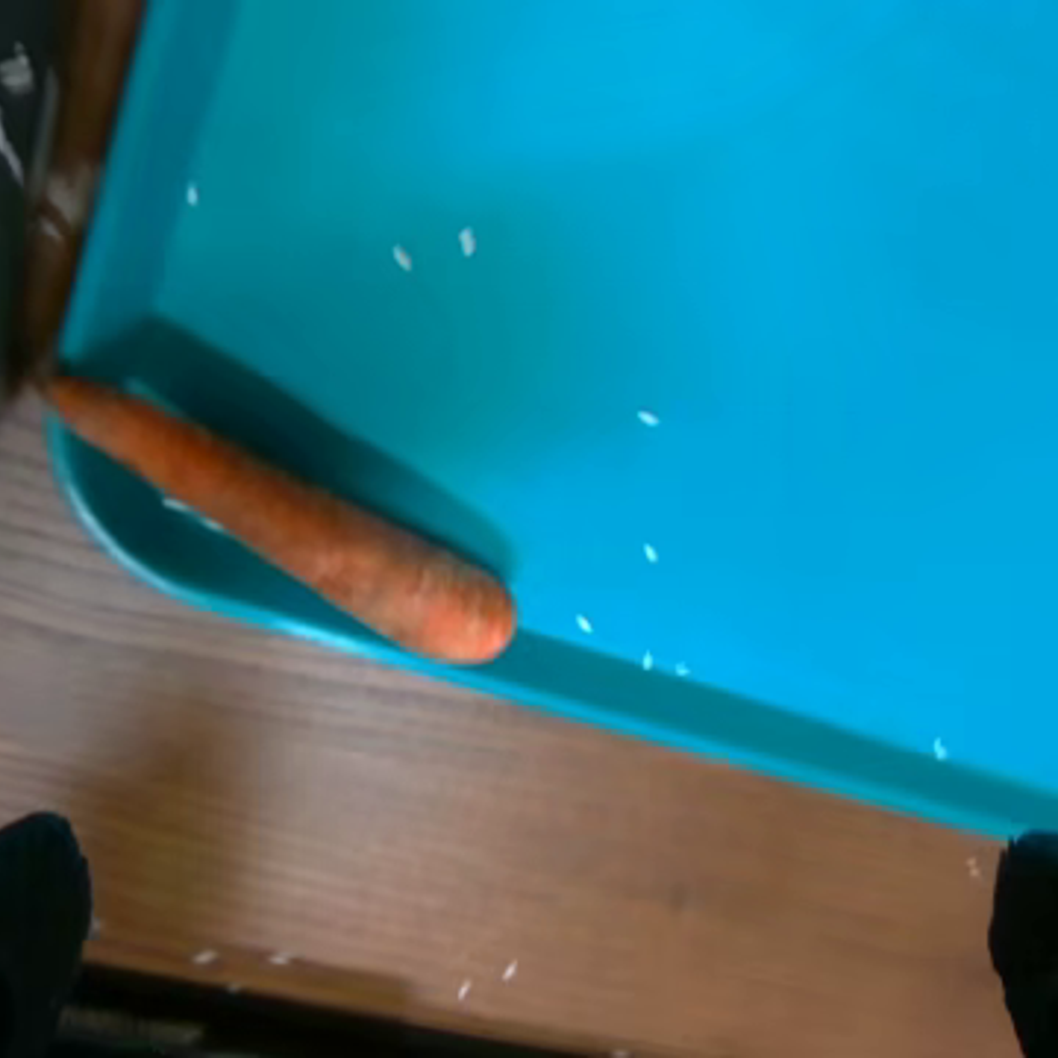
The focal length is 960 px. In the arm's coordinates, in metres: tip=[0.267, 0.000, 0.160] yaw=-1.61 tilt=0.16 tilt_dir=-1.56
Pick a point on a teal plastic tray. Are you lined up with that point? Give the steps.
Teal plastic tray: at (924, 395)
Where the gripper would land: (438, 385)
Error right in the picture ≈ 0.133 m
Error up in the picture ≈ -0.008 m
Picture right, in the arm's axes = (cos(yaw), sin(yaw)) = (cos(-1.61), sin(-1.61)) = (-0.039, -0.999)
Picture up, in the arm's axes = (-sin(yaw), cos(yaw)) = (0.999, -0.039)
Move = error right × picture right + error up × picture up = 0.133 × (-0.039, -0.999) + (-0.008) × (0.999, -0.039) = (-0.013, -0.133) m
New position = tip + move = (0.267, 0.000) + (-0.013, -0.133) = (0.254, -0.133) m
Length of the move = √((-0.013)² + (-0.133)²) = 0.134 m
Lined up (within 0.02 m)? 0.134 ≥ 0.02, so no
